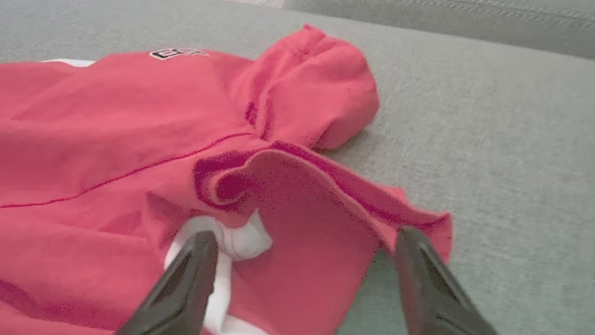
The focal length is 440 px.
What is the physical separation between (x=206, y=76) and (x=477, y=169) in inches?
5.29

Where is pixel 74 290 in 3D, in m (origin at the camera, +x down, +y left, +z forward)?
(0.042, 0.076, 0.146)

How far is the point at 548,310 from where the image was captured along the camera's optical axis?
15.7cm

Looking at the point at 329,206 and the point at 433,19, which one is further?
the point at 433,19

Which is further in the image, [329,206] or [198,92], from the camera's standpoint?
[198,92]

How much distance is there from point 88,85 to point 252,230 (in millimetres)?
117

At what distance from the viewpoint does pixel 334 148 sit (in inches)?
8.20

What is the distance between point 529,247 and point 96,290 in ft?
0.543

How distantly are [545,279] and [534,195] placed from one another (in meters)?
0.044

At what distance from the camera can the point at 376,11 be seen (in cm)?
46.3

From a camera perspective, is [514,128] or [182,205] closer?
[182,205]

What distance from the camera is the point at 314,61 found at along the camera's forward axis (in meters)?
0.213

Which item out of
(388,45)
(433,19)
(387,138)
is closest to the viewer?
(387,138)

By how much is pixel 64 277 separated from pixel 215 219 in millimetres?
56

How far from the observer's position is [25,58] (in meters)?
0.295

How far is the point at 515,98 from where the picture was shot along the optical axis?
25.4 centimetres

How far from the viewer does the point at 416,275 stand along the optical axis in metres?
0.088

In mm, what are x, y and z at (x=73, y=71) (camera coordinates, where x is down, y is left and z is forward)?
(-49, 116, 234)

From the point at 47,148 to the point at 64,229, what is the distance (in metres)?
0.040

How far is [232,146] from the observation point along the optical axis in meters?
0.178

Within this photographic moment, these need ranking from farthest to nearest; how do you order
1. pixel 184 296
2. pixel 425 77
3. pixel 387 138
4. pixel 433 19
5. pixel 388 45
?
pixel 433 19 > pixel 388 45 > pixel 425 77 > pixel 387 138 > pixel 184 296

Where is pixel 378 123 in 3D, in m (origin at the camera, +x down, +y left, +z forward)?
(-0.022, -0.042, 0.233)

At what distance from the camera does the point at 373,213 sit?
166 mm
